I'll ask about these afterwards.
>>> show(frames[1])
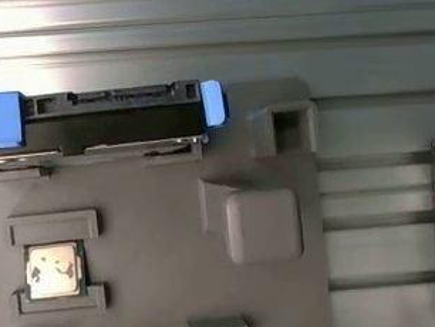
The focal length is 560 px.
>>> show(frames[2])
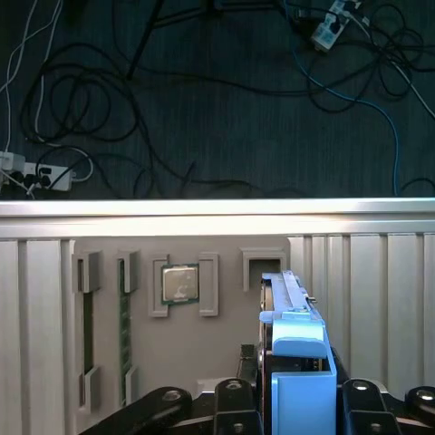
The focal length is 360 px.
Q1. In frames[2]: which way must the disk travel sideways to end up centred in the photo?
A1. left

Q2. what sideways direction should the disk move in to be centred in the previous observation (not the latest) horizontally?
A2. right

